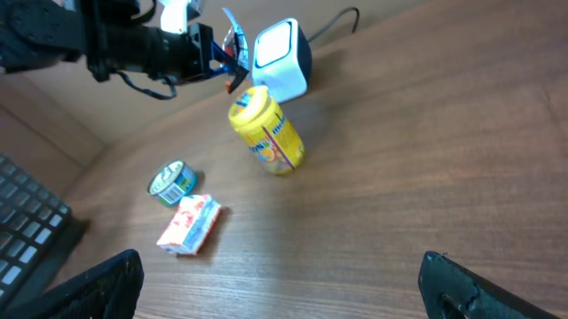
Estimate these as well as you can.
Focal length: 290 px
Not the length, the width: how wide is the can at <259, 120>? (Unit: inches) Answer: 2.0 in
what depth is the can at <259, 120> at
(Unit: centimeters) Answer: 30.0 cm
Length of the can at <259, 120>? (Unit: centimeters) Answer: 10.3 cm
